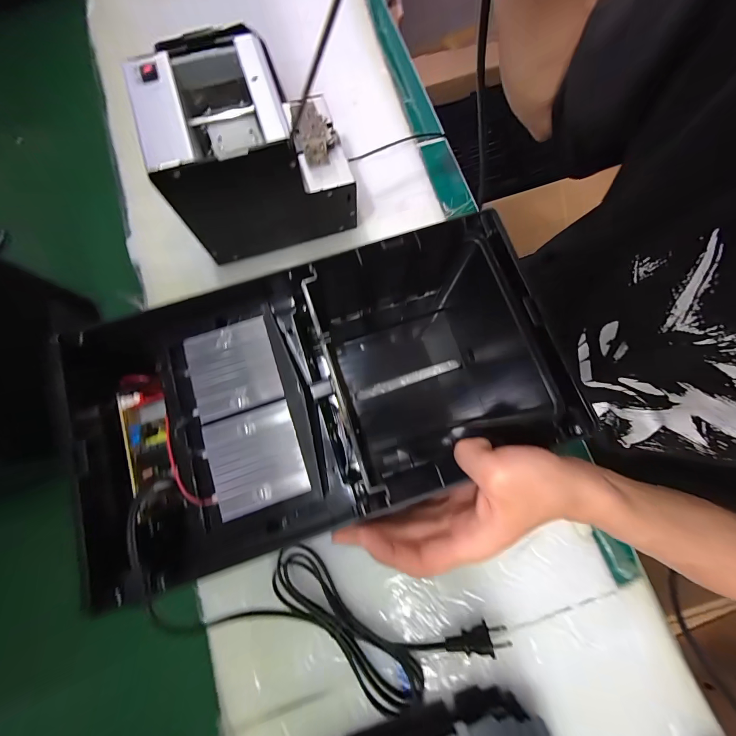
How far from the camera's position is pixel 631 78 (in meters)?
0.222

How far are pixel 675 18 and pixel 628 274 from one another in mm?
149

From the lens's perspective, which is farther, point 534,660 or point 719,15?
point 534,660

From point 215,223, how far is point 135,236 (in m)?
0.143

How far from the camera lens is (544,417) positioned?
32.9 cm

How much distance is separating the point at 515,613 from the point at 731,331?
0.980ft

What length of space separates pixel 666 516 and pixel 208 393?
340mm

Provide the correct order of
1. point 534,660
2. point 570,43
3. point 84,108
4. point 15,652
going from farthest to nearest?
point 84,108
point 15,652
point 534,660
point 570,43

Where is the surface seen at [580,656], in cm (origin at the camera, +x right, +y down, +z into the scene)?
(20.7, 28.2, 30.9)

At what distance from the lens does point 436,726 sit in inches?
10.95

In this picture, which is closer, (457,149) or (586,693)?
(586,693)

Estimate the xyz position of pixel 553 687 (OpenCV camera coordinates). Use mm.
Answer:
(175, 301, 298)

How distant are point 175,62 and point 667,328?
459mm

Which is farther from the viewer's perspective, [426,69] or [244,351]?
[426,69]

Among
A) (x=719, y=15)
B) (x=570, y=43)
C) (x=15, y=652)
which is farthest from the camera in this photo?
(x=15, y=652)

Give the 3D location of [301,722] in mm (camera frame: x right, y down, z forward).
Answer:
(-60, 320, 285)

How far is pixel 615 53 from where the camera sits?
223 millimetres

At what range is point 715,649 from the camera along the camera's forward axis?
0.506 meters

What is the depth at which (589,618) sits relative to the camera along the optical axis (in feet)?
1.024

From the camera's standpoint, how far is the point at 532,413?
33.4 centimetres

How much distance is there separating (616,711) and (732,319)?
38.1 cm

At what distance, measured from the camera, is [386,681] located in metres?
0.295

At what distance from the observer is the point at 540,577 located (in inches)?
12.93
